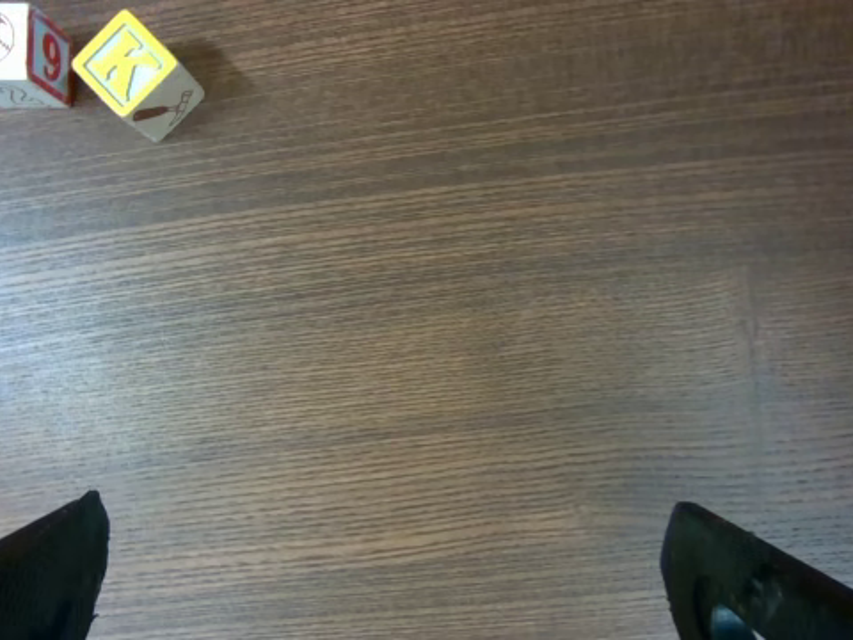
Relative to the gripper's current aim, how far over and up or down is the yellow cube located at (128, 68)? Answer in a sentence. Aiming the tool tip at the yellow cube located at (128, 68) without moving forward requires 96 mm left and 67 mm up.
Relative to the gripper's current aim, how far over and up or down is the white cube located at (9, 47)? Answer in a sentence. Aiming the tool tip at the white cube located at (9, 47) without moving forward requires 142 mm left and 75 mm up.
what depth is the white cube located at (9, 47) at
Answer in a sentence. The distance between the lens and the white cube located at (9, 47) is 214 mm.
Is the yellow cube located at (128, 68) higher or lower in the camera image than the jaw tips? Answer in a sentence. In the camera image, the yellow cube located at (128, 68) appears higher than the jaw tips.
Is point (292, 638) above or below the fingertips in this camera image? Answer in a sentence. Point (292, 638) appears below the fingertips in the camera image.
